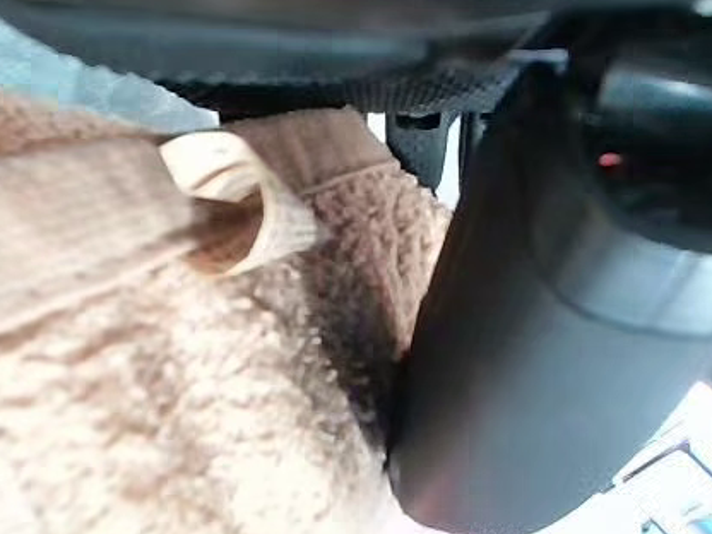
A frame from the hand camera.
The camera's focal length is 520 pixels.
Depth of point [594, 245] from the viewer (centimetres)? The camera is 5.2 cm from point [594, 245].
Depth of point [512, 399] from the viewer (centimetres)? The camera is 6.9 cm from point [512, 399].
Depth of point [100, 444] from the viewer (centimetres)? The camera is 8.2 cm from point [100, 444].
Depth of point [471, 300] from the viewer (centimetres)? The camera is 7.0 cm from point [471, 300].
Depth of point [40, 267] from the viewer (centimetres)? The camera is 7.4 cm from point [40, 267].
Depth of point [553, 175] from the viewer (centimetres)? The camera is 5.4 cm from point [553, 175].
